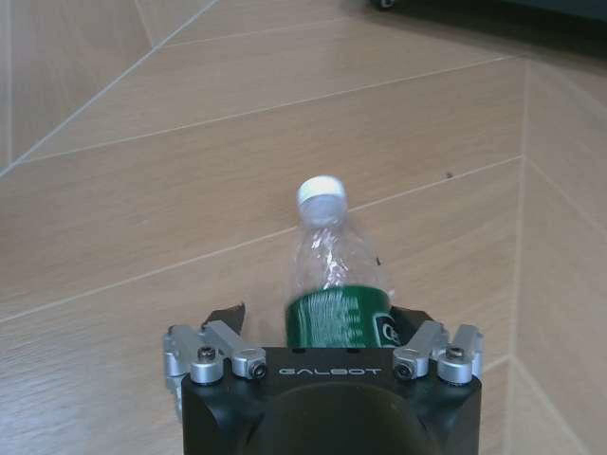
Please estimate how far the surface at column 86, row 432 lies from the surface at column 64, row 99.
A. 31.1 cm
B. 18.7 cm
A
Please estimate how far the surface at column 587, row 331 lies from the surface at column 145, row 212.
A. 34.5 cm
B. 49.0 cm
A
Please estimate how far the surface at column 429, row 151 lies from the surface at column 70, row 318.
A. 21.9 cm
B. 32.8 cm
B
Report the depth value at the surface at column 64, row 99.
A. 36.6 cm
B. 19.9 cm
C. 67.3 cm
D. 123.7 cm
A
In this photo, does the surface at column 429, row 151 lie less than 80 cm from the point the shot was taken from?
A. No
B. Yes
B
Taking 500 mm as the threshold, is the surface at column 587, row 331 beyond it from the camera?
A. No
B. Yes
A
